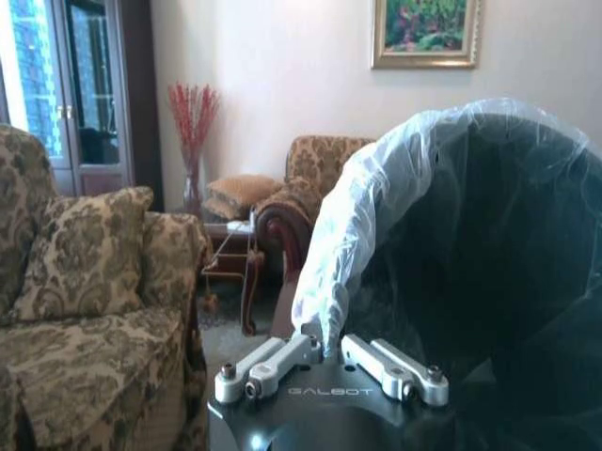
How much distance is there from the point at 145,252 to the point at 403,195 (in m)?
1.215

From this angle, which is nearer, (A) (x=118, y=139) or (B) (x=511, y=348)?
(B) (x=511, y=348)

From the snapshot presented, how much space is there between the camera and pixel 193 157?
2427 mm

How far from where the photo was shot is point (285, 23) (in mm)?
2404

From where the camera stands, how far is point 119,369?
2.700 feet

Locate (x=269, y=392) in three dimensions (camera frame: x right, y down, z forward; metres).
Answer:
(-0.016, 0.053, 0.132)

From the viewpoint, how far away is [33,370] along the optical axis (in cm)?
79.7

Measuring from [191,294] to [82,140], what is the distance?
176.8cm

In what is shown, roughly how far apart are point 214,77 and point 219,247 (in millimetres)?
1249

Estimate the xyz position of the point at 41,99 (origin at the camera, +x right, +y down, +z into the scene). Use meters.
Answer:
(-1.946, -0.717, 2.227)

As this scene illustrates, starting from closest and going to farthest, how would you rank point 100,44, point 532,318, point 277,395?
point 277,395, point 532,318, point 100,44

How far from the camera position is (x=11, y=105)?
7.368 feet

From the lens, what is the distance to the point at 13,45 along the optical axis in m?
2.189

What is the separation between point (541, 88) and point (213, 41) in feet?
8.485

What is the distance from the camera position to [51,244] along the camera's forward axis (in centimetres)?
111.6

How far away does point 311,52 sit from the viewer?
2422mm

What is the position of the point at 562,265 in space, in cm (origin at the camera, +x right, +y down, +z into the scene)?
(18.7, 2.0, 22.1)

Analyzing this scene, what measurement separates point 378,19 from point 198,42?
1440 millimetres

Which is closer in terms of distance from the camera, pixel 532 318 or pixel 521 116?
pixel 521 116

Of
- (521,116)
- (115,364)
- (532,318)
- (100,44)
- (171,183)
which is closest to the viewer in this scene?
(521,116)

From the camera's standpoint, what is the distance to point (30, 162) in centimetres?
122.4

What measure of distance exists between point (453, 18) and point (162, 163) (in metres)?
2.515

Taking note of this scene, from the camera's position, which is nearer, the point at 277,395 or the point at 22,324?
the point at 277,395
